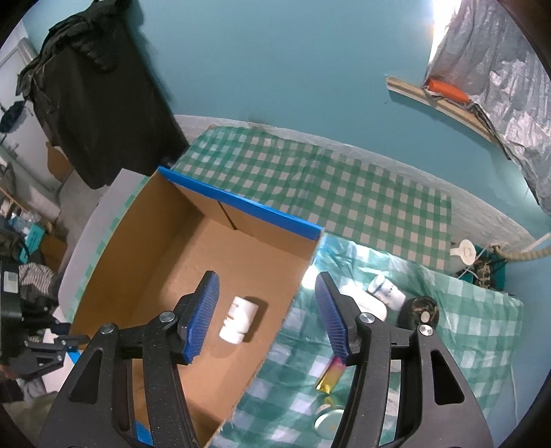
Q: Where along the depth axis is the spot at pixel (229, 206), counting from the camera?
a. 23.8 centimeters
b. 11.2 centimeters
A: a.
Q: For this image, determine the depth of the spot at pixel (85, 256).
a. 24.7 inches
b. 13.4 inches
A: b.
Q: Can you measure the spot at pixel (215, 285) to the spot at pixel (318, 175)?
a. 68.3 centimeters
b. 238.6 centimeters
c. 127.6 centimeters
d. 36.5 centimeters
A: a.
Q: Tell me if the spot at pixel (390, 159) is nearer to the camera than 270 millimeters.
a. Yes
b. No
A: b.
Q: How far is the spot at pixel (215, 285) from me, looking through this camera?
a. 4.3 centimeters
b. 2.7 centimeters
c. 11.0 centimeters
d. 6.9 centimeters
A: c.
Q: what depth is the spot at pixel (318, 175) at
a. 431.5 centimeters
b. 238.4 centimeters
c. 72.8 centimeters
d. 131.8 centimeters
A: c.
